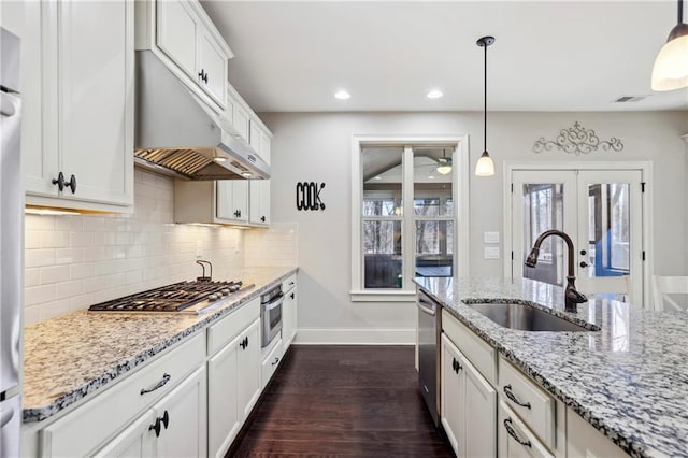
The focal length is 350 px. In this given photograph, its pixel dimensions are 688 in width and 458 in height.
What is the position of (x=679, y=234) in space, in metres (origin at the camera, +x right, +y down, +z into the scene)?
(3.93, 0.07, 4.12)

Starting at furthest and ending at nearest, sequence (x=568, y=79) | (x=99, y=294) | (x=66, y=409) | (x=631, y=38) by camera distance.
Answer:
(x=568, y=79) → (x=631, y=38) → (x=99, y=294) → (x=66, y=409)

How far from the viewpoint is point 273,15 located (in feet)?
7.78

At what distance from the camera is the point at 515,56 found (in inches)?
115

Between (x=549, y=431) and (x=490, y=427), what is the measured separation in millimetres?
484

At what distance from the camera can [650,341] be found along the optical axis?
4.00ft

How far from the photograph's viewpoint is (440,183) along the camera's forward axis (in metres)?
4.37

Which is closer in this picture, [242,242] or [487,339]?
[487,339]

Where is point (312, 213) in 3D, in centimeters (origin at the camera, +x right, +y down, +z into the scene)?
(-38, -19, 419)

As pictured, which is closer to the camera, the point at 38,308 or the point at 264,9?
the point at 38,308

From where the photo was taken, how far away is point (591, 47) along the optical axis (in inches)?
110

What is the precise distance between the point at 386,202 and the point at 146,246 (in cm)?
280

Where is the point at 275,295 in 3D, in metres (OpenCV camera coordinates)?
(-0.58, 0.56, 2.98)

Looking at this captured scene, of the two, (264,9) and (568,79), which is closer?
(264,9)

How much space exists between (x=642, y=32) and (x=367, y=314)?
138 inches

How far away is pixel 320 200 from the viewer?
4.19 m

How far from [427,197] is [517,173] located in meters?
1.08

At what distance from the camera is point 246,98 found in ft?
12.4

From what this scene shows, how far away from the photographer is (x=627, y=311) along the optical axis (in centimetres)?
168

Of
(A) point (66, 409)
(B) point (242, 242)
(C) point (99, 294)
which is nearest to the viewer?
(A) point (66, 409)

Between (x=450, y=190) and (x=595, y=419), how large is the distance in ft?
12.5

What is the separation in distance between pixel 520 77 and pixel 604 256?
2.44m

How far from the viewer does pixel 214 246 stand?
10.7 feet
